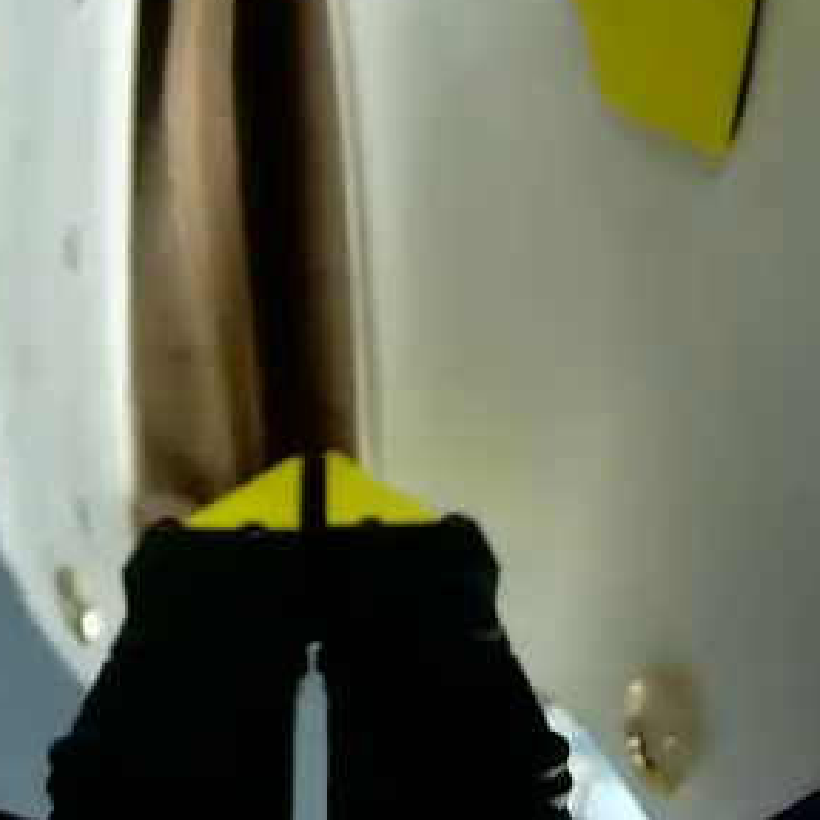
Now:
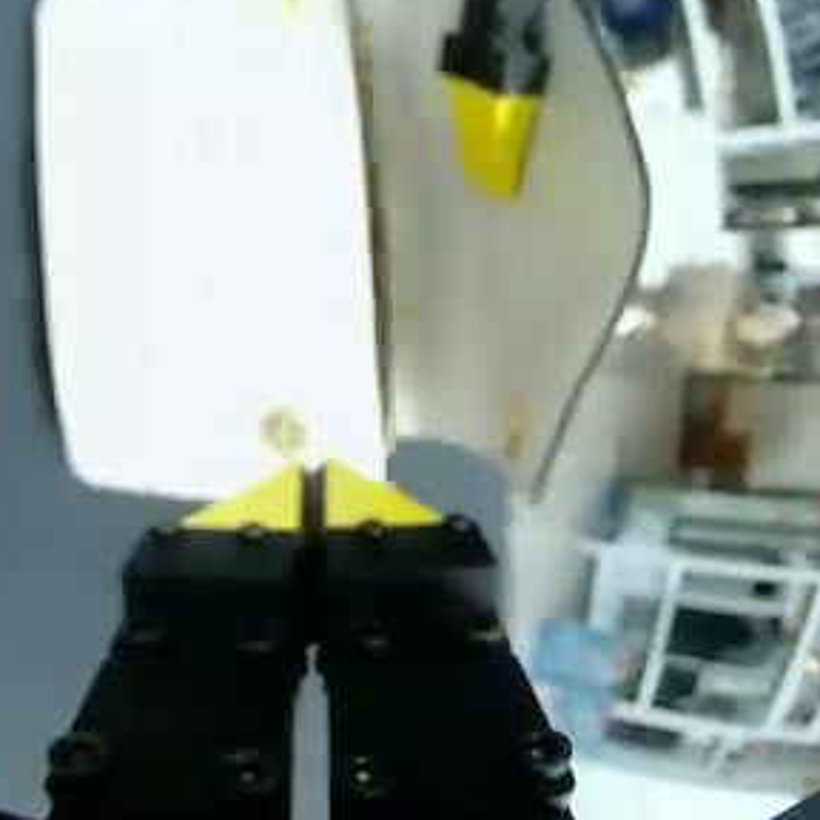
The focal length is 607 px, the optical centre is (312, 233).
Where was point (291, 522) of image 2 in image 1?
on the gripper
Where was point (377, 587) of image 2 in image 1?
on the gripper
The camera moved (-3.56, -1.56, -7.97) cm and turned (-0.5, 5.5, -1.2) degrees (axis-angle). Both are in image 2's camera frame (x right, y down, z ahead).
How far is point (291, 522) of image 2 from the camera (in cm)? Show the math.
Same point in image 1: it moves with the camera, so can't triangulate
Depth ≈ 8.7 cm
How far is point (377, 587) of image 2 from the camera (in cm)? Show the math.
Same point in image 1: it moves with the camera, so can't triangulate
Depth ≈ 6.7 cm
